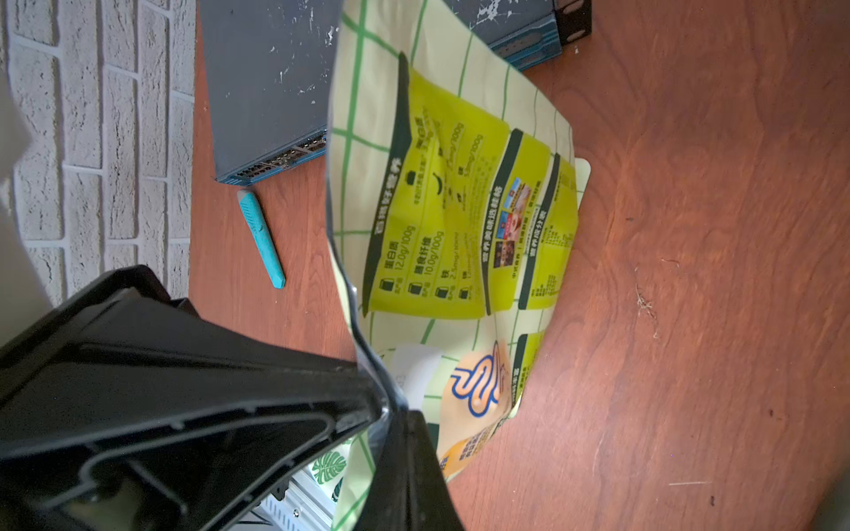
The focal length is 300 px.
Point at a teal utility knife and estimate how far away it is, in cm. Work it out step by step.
Location: (249, 205)
Opposite edges: (243, 189), (282, 286)
Span in the image = √((282 - 243)² + (286 - 189)²) = 105 px
Real span ≈ 15.2 cm
Distance = focal length · real span / span in the image = 300 · 15.2 / 105 = 43.4 cm
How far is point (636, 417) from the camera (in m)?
0.216
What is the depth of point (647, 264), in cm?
20.9
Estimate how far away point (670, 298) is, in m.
0.203
